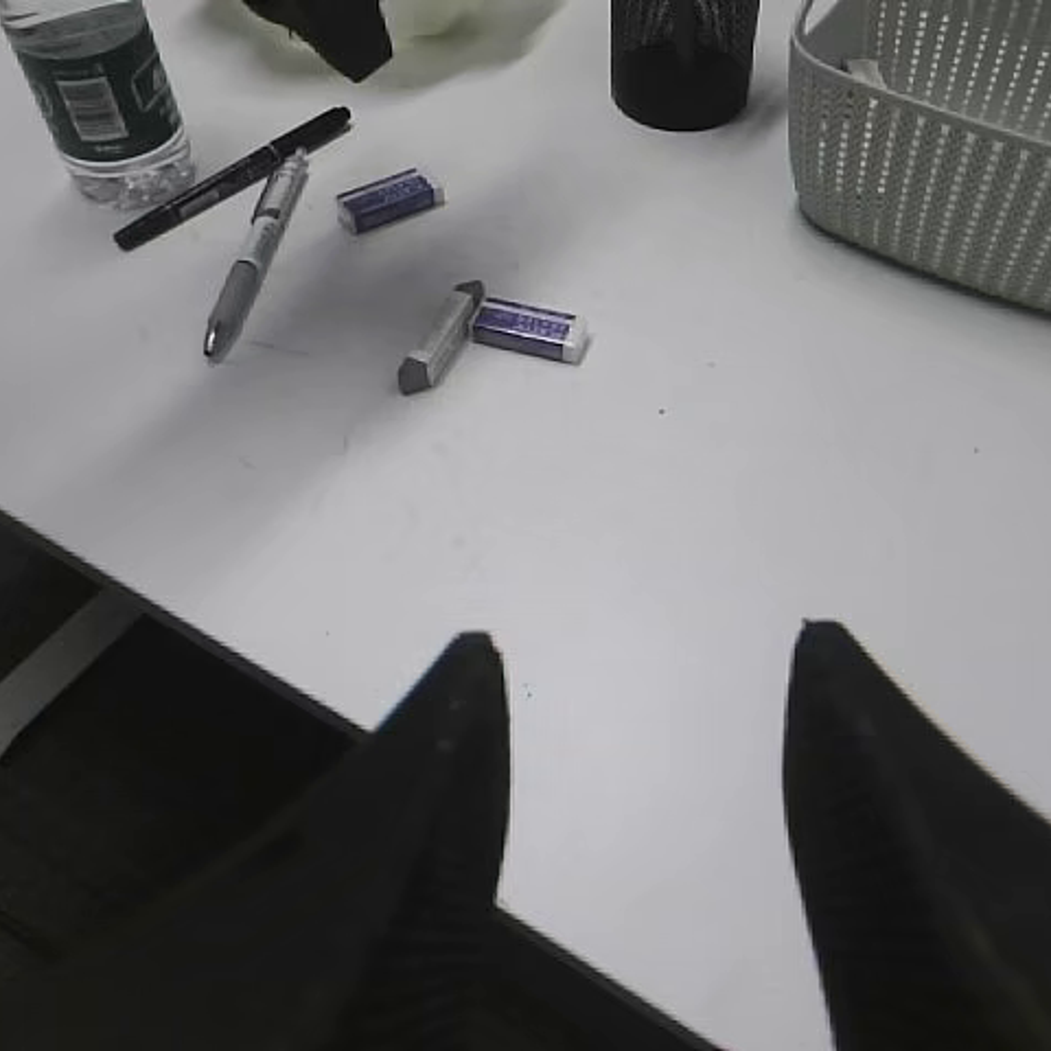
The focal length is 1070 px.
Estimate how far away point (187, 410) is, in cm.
44.3
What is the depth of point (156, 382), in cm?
45.2
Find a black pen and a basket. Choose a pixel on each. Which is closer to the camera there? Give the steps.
Black pen: at (325, 125), depth: about 55.9 cm
Basket: at (1045, 152), depth: about 42.9 cm
Compare the depths: 42.9 < 55.9
Closer to the camera: basket
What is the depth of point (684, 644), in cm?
38.2
